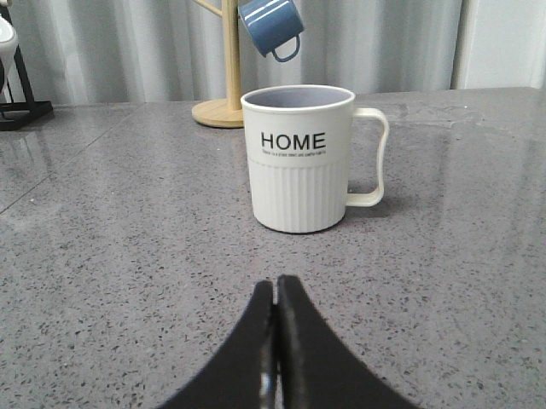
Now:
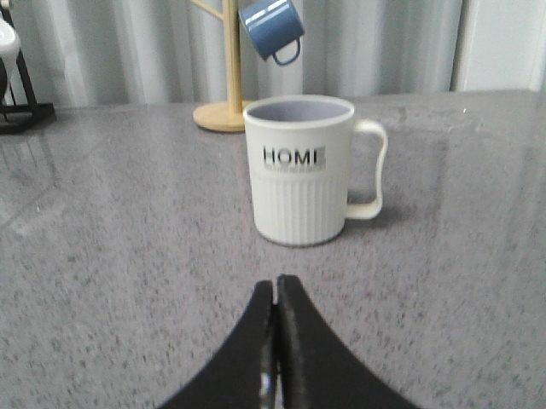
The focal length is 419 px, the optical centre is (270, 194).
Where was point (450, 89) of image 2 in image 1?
[451, 88]
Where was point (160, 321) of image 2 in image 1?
[154, 305]
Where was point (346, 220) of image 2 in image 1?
[347, 208]
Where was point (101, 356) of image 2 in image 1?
[91, 339]
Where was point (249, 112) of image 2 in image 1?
[247, 99]
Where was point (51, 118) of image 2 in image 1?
[49, 115]
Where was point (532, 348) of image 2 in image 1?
[542, 330]
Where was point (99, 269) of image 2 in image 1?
[92, 256]
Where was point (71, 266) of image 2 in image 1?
[63, 253]
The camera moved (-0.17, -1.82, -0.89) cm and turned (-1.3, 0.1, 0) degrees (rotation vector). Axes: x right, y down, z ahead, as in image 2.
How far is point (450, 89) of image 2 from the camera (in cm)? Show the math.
Match in image 1: (451, 88)
Lens distortion: small
Corrected for the turn = (451, 88) rotated by (1.3, -0.1, 0) degrees = (451, 78)
Shift in y = 78 − 89 = -11 px
Pixels from centre = 78 − 194 = -116 px
Depth = (focal length × move down − pixels from centre × move ahead) / shift = (419 × (-1.82) − (-116) × (-0.89)) / (-11) = (-762.58 − 103.24) / (-11) = -865.82 / (-11) = 78.7 cm
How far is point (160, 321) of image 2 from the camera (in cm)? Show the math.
Match in image 1: (154, 305)
Lens distortion: small
Corrected for the turn = (154, 305) rotated by (1.3, -0.1, 0) degrees = (154, 295)
Shift in y = 295 − 321 = -26 px
Pixels from centre = 295 − 194 = 101 px
Depth = (focal length × move down − pixels from centre × move ahead) / shift = (419 × (-1.82) − 101 × (-0.89)) / (-26) = (-762.58 − (-89.89)) / (-26) = -672.69 / (-26) = 25.9 cm
